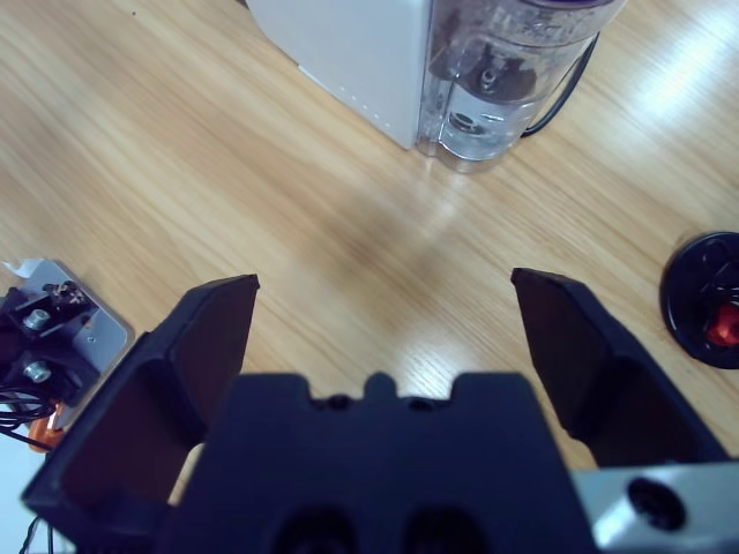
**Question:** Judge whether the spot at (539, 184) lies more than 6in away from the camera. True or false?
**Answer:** True

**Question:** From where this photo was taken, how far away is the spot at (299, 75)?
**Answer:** 30.5cm

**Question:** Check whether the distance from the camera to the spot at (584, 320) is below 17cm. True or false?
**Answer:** True

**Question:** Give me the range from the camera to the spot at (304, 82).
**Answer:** 30.4cm

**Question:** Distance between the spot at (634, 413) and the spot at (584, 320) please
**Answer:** 2.2cm

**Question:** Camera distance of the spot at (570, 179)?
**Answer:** 28.9cm

